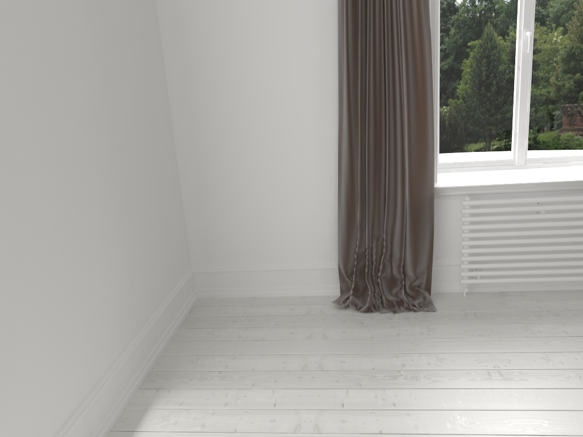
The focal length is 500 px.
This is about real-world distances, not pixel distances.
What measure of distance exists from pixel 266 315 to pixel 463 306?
3.72 feet

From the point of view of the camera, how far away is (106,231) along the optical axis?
7.00 feet

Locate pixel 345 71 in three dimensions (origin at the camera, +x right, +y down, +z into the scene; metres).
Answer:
(0.29, -0.78, 2.70)

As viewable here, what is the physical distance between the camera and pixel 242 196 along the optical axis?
307 centimetres

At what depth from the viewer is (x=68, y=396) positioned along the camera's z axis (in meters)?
1.81

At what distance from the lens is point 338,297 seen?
123 inches

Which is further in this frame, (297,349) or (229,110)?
(229,110)

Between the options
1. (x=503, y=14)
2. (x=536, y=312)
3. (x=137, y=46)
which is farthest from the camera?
(x=503, y=14)

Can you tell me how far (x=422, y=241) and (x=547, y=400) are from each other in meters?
1.07

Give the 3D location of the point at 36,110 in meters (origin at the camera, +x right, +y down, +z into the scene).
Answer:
(-0.85, -0.36, 1.69)

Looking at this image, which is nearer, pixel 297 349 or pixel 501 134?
pixel 297 349

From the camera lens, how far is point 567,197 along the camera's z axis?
109 inches

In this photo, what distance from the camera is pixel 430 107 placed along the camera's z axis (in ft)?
8.86

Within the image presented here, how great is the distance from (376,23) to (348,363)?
1731 millimetres

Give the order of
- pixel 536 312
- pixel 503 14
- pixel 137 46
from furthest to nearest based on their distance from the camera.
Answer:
pixel 503 14 → pixel 536 312 → pixel 137 46

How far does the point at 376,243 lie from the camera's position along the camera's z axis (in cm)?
295

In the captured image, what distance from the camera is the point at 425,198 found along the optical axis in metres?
2.81

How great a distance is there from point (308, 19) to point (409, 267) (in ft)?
4.93

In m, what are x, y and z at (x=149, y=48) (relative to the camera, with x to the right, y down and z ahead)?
(-0.76, -0.91, 2.69)

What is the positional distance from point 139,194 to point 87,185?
0.49m

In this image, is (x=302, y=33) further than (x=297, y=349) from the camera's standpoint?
Yes

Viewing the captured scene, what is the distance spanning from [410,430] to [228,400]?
77 centimetres

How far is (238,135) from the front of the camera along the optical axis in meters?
2.97
